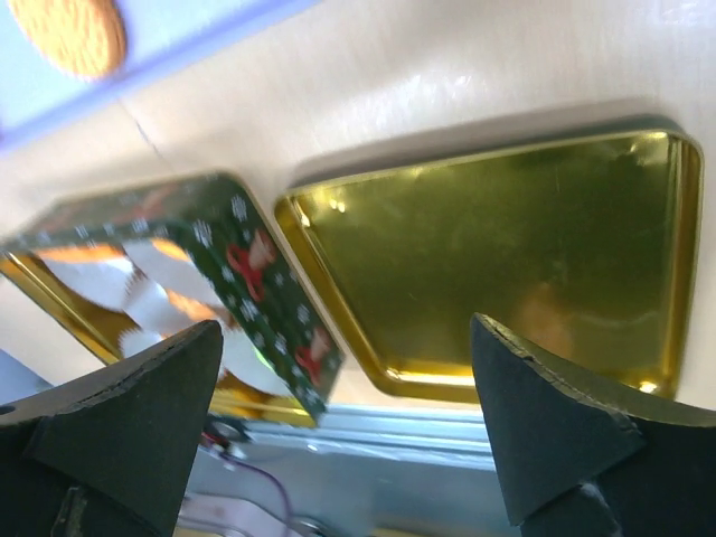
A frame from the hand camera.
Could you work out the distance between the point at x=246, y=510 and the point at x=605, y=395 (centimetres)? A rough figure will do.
Around 74 centimetres.
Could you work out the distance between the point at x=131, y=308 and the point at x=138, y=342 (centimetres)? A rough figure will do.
Around 3 centimetres.
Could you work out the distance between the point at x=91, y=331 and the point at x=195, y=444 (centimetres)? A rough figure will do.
Around 25 centimetres.
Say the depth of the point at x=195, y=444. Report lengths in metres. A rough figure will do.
0.12 metres.
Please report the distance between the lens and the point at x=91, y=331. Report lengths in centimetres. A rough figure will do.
Maybe 32 centimetres.
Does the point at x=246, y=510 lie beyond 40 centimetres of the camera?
yep
